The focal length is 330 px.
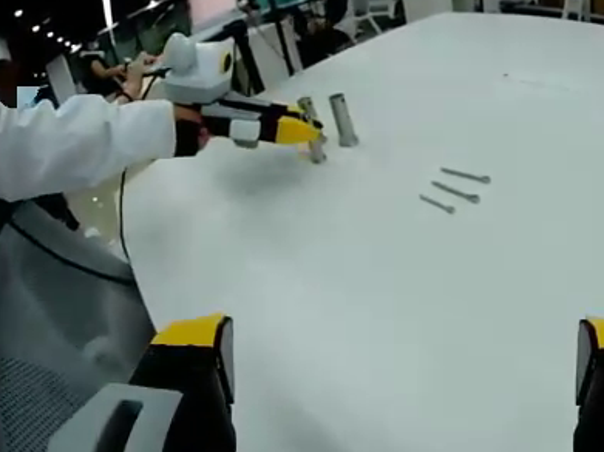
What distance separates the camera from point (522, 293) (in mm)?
179

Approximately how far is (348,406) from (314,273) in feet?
0.374

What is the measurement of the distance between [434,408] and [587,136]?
0.325 meters

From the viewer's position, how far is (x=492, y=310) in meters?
0.182

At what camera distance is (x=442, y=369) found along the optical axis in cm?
17.0

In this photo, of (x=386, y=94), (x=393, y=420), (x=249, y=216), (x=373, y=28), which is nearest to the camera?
(x=393, y=420)

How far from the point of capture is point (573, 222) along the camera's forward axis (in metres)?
0.193

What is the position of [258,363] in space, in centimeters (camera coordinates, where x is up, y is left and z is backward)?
(-9.8, 3.5, -22.2)

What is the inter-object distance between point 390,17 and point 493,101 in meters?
3.327

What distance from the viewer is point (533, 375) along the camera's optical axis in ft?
0.460

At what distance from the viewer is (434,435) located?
0.144m

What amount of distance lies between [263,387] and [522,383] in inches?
6.39

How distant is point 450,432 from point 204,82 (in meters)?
0.357

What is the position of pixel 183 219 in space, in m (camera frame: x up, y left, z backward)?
(0.004, 0.153, -0.403)

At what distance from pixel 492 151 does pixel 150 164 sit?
596 mm

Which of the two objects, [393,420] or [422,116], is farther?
[422,116]

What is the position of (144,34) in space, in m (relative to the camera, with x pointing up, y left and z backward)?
(2.828, 2.761, -4.212)

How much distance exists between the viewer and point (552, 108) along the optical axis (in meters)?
0.307

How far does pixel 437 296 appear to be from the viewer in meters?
0.207

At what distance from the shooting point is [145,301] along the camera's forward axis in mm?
314

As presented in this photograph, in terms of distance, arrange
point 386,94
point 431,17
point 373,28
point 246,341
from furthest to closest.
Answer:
point 373,28, point 431,17, point 386,94, point 246,341

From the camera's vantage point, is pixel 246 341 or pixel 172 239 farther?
pixel 172 239

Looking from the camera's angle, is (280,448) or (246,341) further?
(246,341)
